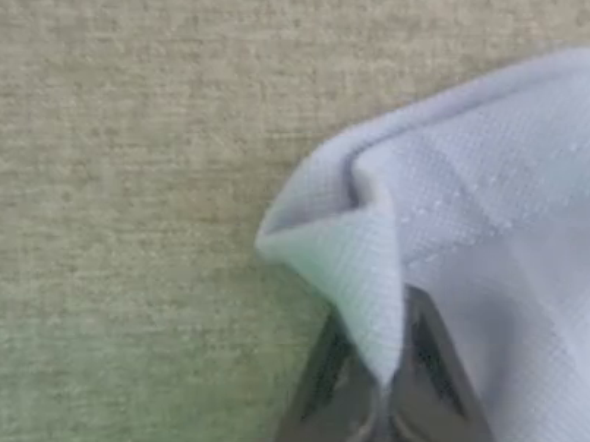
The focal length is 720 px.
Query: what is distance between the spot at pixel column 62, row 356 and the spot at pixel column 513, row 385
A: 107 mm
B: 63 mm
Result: B
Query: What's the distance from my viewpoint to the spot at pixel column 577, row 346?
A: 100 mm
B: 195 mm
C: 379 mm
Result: A
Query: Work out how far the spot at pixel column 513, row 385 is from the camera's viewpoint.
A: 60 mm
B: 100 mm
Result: B
